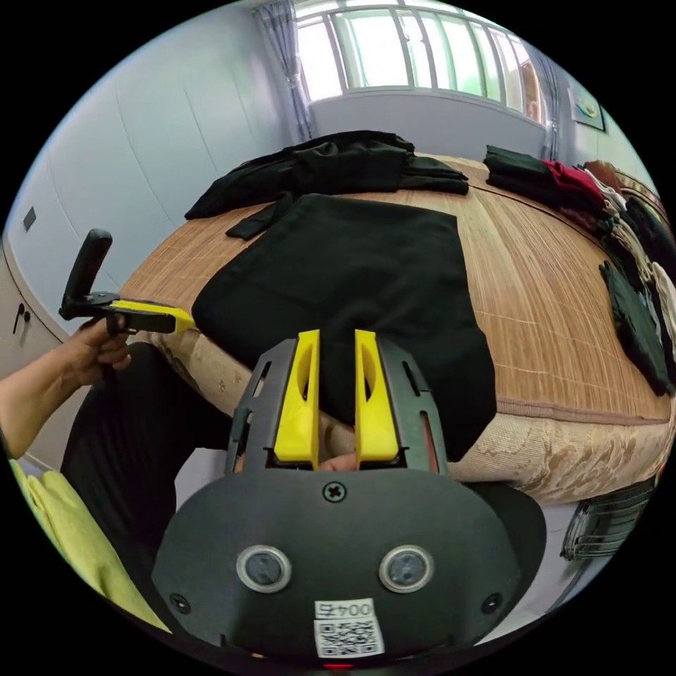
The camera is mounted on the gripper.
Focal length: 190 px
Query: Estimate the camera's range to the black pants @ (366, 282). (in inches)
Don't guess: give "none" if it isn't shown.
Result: ~9.6 inches
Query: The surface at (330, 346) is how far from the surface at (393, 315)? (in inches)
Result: ~3.0 inches
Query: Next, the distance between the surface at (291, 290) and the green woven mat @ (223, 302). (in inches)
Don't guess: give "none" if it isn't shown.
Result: none
